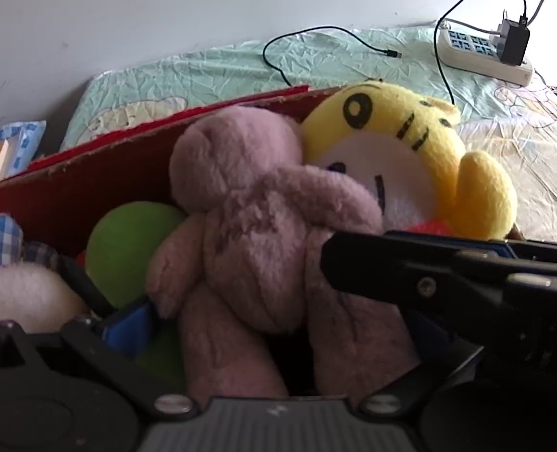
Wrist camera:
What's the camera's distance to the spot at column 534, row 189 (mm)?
The camera is 318 millimeters from the spot at column 534, row 189.

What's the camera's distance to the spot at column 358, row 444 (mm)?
The camera is 50 millimeters from the spot at column 358, row 444.

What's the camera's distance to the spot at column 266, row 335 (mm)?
The camera is 128 millimeters from the spot at column 266, row 335.

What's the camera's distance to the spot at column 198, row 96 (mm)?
The camera is 436 millimeters from the spot at column 198, row 96.

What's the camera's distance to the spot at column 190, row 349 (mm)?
The camera is 121 millimeters from the spot at column 190, row 349.

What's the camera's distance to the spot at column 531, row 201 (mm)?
The camera is 308 millimeters from the spot at column 531, row 201.

